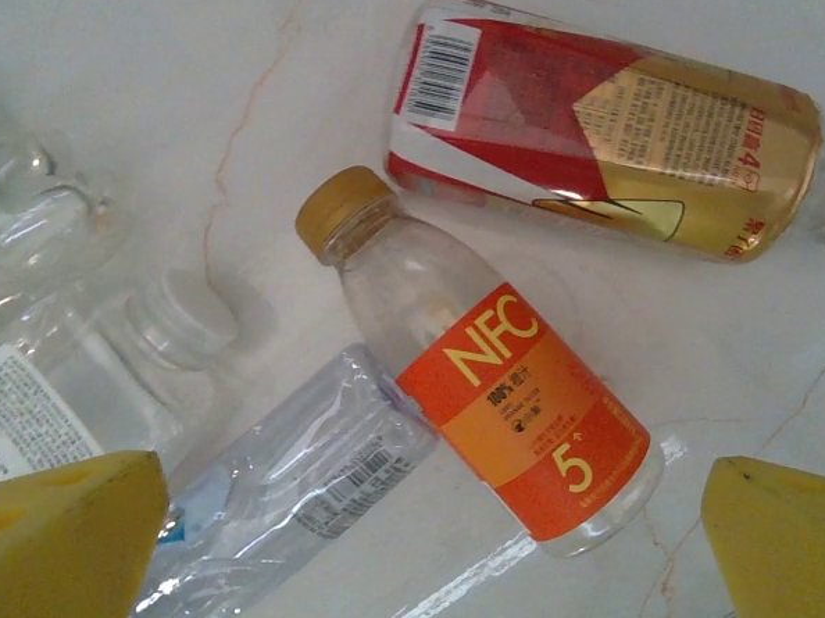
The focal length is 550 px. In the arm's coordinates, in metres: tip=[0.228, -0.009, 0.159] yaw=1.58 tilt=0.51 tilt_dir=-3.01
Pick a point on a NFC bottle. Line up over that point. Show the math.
NFC bottle: at (520, 410)
Spot straight below the gripper: (450, 393)
Gap right in the image: about 0.023 m
Gap up in the image: about -0.005 m
Image right, in the arm's axes = (cos(yaw), sin(yaw)) = (cos(1.58), sin(1.58)) = (-0.009, 1.000)
Image up, in the arm's axes = (-sin(yaw), cos(yaw)) = (-1.000, -0.009)
Move = gap right * image right + gap up * image up = 0.023 * (-0.009, 1.000) + (-0.005) * (-1.000, -0.009) = (0.005, 0.023) m
Goal = tip + move = (0.228, -0.009) + (0.005, 0.023) = (0.233, 0.014) m
Distance to move = sqrt(0.005^2 + 0.023^2) = 0.024 m
Lined up before moving (within 0.02 m)? 0.024 >= 0.02, so no
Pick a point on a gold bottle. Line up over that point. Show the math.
Gold bottle: at (610, 125)
Spot straight below the gripper: (450, 393)
Gap right in the image: about 0.051 m
Gap up in the image: about 0.088 m
Image right, in the arm's axes = (cos(yaw), sin(yaw)) = (cos(1.58), sin(1.58)) = (-0.009, 1.000)
Image up, in the arm's axes = (-sin(yaw), cos(yaw)) = (-1.000, -0.009)
Move = gap right * image right + gap up * image up = 0.051 * (-0.009, 1.000) + 0.088 * (-1.000, -0.009) = (-0.088, 0.050) m
Goal = tip + move = (0.228, -0.009) + (-0.088, 0.050) = (0.140, 0.041) m
Distance to move = sqrt((-0.088)^2 + 0.050^2) = 0.101 m
Lined up before moving (within 0.02 m)? 0.101 >= 0.02, so no
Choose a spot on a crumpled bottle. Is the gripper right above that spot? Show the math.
Crumpled bottle: at (284, 486)
Spot straight below the gripper: (450, 393)
Gap right in the image: about -0.062 m
Gap up in the image: about -0.038 m
Image right, in the arm's axes = (cos(yaw), sin(yaw)) = (cos(1.58), sin(1.58)) = (-0.009, 1.000)
Image up, in the arm's axes = (-sin(yaw), cos(yaw)) = (-1.000, -0.009)
Move = gap right * image right + gap up * image up = -0.062 * (-0.009, 1.000) + (-0.038) * (-1.000, -0.009) = (0.039, -0.062) m
Goal = tip + move = (0.228, -0.009) + (0.039, -0.062) = (0.267, -0.071) m
Distance to move = sqrt(0.039^2 + (-0.062)^2) = 0.073 m
Lined up (within 0.02 m)? 0.073 >= 0.02, so no
